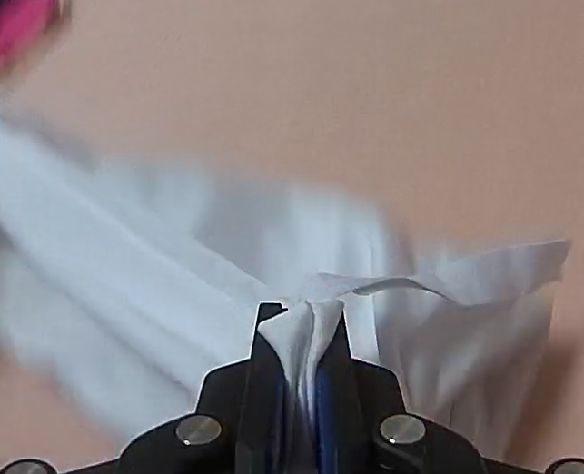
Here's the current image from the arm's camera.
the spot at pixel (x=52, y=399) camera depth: 27cm
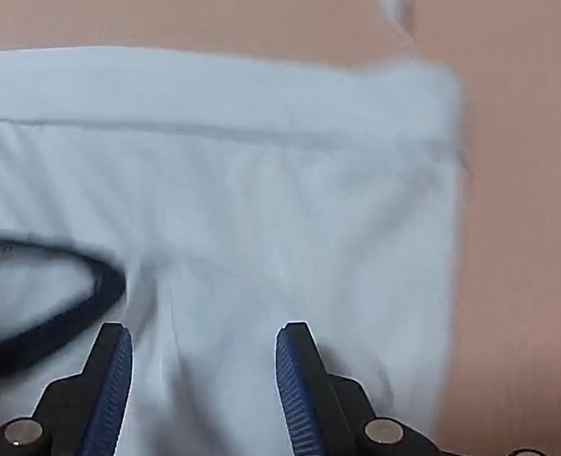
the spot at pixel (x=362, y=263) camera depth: 16cm
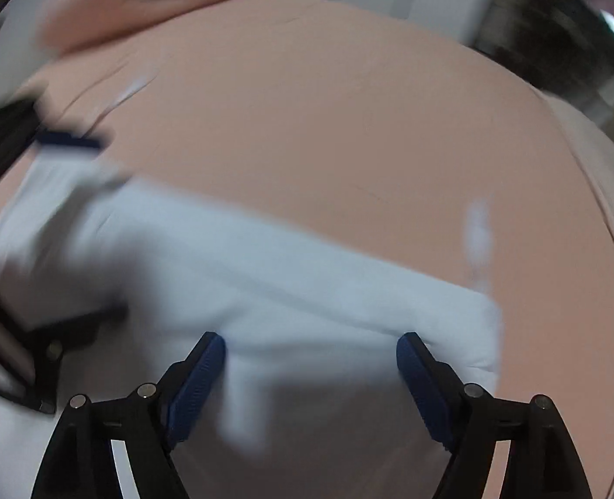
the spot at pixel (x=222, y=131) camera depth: 17cm
